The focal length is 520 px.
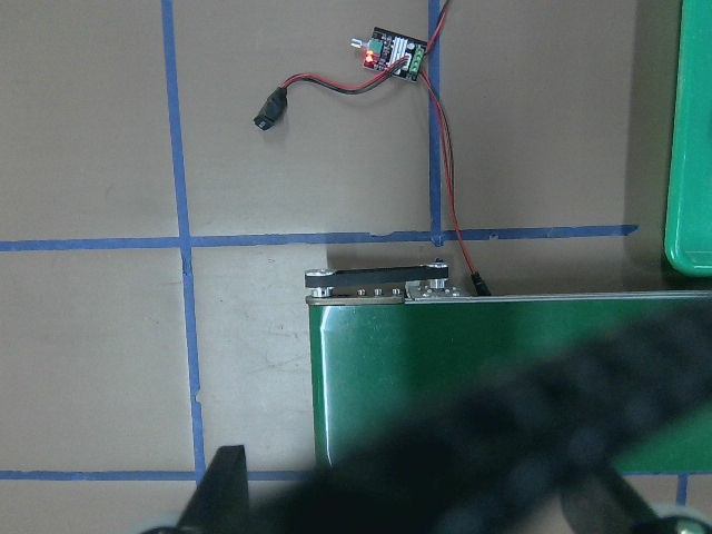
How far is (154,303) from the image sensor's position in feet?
1.654

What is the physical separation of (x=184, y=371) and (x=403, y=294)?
23.8cm

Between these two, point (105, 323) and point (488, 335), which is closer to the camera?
point (488, 335)

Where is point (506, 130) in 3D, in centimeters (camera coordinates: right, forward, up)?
(13.5, 47.0, 12.6)

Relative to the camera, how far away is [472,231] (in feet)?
1.587

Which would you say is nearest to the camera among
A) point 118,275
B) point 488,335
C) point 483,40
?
point 488,335

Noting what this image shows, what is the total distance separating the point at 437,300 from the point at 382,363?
6.9 cm

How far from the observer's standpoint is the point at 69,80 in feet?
1.571

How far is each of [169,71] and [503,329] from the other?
0.376 meters

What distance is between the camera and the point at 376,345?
0.426 meters

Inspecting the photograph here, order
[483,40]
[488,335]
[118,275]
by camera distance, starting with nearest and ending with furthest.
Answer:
[488,335] < [483,40] < [118,275]

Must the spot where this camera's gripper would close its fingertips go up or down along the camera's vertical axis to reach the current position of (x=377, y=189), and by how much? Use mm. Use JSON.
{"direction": "up", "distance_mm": 132}

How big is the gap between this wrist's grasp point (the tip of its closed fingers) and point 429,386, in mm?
274

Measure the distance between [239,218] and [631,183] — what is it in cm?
36.4

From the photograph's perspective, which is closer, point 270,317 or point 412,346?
point 412,346

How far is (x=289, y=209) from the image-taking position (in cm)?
48.7

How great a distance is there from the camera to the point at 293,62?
46.9 cm

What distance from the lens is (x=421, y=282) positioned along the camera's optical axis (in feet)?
1.467

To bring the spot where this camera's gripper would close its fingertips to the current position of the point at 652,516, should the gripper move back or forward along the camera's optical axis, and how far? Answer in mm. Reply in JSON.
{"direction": "back", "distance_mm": 50}

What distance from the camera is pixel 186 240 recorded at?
494mm

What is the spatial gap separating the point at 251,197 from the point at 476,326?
23.7cm

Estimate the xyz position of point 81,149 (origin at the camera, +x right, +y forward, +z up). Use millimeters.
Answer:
(-262, 487, 113)

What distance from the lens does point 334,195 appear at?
0.484m

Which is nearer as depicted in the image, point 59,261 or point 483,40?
point 483,40

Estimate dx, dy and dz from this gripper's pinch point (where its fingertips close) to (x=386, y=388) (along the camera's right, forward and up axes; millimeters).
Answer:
(11, 269, -42)

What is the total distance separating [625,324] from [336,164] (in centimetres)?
28.3

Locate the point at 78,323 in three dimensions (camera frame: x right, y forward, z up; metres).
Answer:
(-0.277, 0.510, -0.054)
